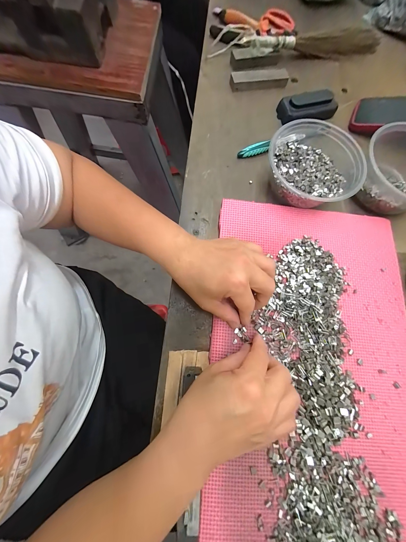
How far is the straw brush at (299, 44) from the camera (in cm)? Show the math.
Opposite edges: (213, 42), (380, 41)
Physical size across the view ≈ 33.1 cm
Apparent size = √((380 − 213)² + (42 − 41)²) = 167 px
Focal length ≈ 200 px
Depth = focal length × physical size / apparent size = 200 × 33.1 / 167 = 39.6 cm
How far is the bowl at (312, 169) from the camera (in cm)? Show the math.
Opposite edges: (269, 163), (366, 163)
Physical size across the view ≈ 14.4 cm
Apparent size = 366 − 269 = 97 px
Depth = focal length × physical size / apparent size = 200 × 14.4 / 97 = 29.7 cm
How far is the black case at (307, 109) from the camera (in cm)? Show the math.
Opposite edges: (276, 110), (337, 103)
Physical size across the view ≈ 11.1 cm
Apparent size = √((337 − 276)² + (110 − 103)²) = 61 px
Depth = focal length × physical size / apparent size = 200 × 11.1 / 61 = 36.4 cm
